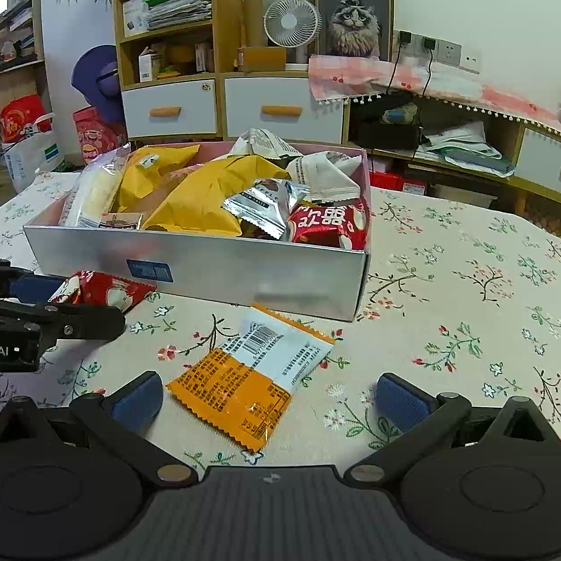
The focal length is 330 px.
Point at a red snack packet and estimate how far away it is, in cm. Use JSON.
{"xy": [337, 226], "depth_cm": 16.5}
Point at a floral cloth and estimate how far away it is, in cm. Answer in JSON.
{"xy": [477, 305], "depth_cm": 19.6}
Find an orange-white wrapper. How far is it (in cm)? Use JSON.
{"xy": [240, 387], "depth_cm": 14.0}
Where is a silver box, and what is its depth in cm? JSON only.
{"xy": [302, 278], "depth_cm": 17.2}
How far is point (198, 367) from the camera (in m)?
0.14
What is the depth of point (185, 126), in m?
0.96
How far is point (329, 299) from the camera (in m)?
0.18
